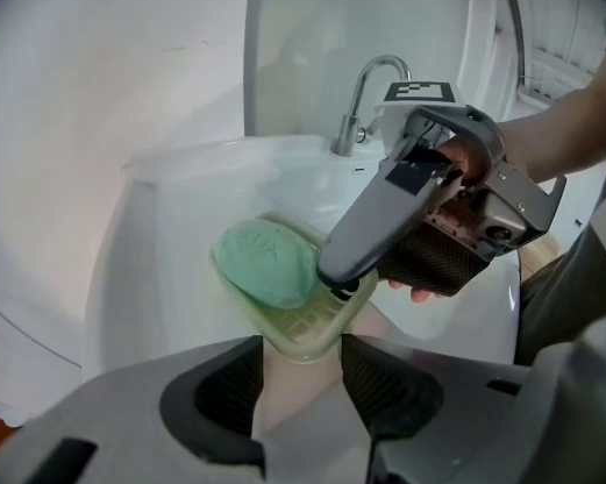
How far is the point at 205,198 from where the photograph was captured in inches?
9.16

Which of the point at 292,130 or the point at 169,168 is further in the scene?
the point at 292,130

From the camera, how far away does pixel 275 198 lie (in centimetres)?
33.5

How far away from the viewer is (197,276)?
4.99 inches

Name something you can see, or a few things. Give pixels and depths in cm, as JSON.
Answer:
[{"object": "green soap bar", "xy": [266, 263], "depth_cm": 11.4}]

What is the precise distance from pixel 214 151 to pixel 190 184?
0.09 meters

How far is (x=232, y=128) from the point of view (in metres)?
0.31

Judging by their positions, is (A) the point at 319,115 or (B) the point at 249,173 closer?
(B) the point at 249,173

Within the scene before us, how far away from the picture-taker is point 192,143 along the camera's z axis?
0.951ft

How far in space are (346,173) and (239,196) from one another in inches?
10.98

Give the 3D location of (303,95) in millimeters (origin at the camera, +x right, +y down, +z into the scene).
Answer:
(1, -454, 461)

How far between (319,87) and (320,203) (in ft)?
1.34

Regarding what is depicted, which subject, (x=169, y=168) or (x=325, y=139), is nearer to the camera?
(x=169, y=168)

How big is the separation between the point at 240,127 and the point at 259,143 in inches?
2.12

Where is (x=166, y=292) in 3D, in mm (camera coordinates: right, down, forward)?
(-103, 37, 110)

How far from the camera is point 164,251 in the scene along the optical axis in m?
0.14

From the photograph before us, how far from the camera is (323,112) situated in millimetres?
524

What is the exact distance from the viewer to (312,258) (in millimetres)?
107
